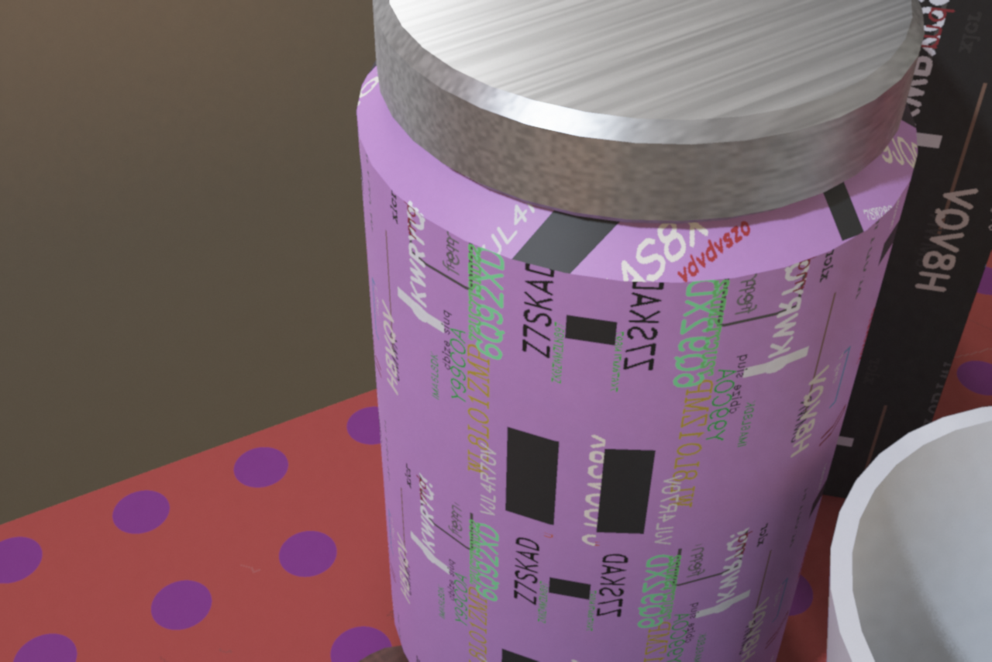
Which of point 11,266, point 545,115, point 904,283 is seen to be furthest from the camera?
point 11,266

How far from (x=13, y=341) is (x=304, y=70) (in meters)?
0.198

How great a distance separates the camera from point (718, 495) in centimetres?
18.6

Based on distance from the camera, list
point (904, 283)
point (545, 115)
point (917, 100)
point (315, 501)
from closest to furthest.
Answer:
1. point (545, 115)
2. point (917, 100)
3. point (904, 283)
4. point (315, 501)

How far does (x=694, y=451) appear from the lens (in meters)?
0.177

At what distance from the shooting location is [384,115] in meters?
0.176

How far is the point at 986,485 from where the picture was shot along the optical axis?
0.210m

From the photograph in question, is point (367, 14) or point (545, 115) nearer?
point (545, 115)

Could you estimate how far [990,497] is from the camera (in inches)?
8.32

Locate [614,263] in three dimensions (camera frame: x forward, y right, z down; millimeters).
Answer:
(156, 15, -8)

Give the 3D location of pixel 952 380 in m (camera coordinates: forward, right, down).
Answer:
(0.320, 0.115, 0.013)

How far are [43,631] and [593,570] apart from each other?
13.0 centimetres

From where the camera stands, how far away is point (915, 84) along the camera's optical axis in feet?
0.719

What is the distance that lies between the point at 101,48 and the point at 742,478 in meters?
0.454

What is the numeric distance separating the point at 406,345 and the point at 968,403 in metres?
0.183

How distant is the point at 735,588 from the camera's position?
0.205 m

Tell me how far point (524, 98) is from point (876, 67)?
4.4 cm

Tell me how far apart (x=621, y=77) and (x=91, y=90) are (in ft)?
1.535

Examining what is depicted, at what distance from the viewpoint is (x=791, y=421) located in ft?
0.597

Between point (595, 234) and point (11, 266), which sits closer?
point (595, 234)

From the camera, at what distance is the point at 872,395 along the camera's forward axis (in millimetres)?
268

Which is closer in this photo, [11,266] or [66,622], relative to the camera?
[66,622]

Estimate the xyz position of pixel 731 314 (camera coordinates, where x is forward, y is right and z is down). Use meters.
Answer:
(0.161, 0.030, -0.002)
